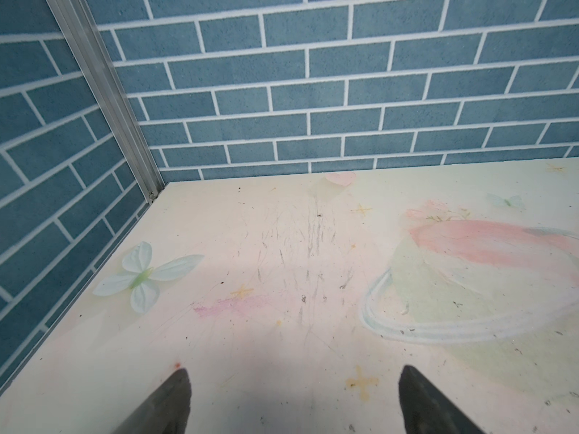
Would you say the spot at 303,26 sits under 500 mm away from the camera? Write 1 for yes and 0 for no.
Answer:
1
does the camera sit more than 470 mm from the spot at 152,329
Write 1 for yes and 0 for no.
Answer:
0
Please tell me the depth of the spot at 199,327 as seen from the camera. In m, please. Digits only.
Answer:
0.225
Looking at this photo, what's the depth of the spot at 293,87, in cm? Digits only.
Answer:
41.1
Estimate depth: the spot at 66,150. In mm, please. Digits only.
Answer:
341
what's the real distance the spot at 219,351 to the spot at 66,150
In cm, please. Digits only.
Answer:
33.6
